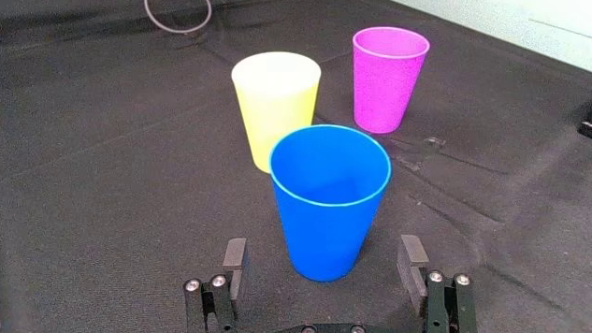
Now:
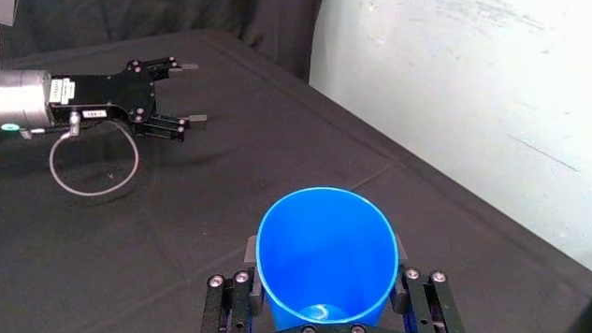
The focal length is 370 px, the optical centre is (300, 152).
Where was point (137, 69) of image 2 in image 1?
out of view
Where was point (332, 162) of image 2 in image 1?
[371, 23]
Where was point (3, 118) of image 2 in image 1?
out of view
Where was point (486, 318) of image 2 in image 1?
[515, 99]
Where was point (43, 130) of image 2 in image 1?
out of view
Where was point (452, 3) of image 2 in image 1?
out of view
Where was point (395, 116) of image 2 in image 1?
hidden
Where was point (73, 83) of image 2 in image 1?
out of view
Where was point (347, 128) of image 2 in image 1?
[381, 5]
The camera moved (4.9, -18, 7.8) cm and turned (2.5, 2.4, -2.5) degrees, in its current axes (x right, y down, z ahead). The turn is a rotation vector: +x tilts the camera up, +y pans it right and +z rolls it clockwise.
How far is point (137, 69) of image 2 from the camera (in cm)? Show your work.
Match in image 1: out of view, so can't triangulate
Depth by eye ≈ 40.0 cm
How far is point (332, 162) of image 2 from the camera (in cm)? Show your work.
Match in image 1: (371, 23)
Lens distortion: small
With the camera's turn undone = (371, 23) rotated by (-2.5, -2.4, 2.5) degrees = (359, 45)
Disparity in y = 45 - 162 = -117 px
Pixels from centre = 45 - 152 = -107 px
Depth = (focal length · move down - pixels from centre · move ahead) / disparity = (370 · (-18) - (-107) · 7.8) / (-117) = (-6660 - (-834.6)) / (-117) = -5825.4 / (-117) = 49.8 cm
